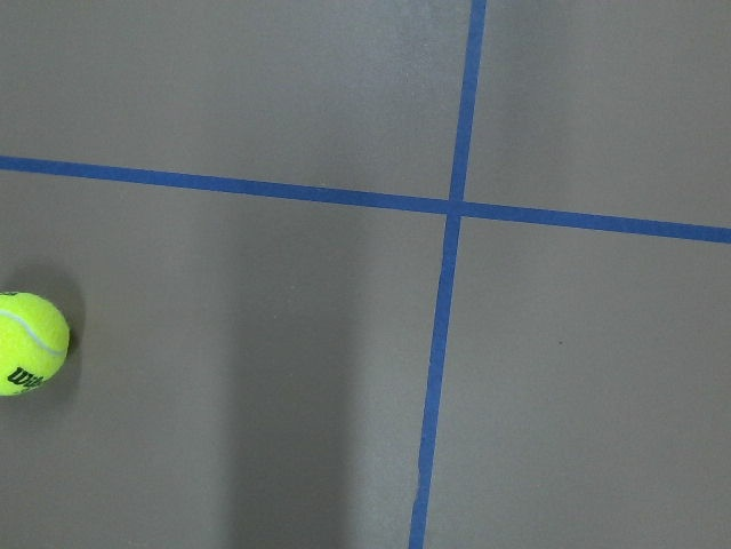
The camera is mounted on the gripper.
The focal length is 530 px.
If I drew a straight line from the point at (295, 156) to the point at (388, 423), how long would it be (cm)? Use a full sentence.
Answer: The real-world distance between the point at (295, 156) and the point at (388, 423) is approximately 19.9 cm.
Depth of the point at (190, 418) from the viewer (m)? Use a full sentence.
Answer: The camera sees the point at (190, 418) at a depth of 0.378 m.
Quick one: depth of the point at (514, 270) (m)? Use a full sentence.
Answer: The estimated depth of the point at (514, 270) from the camera is 0.362 m.
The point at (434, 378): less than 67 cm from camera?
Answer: Yes.
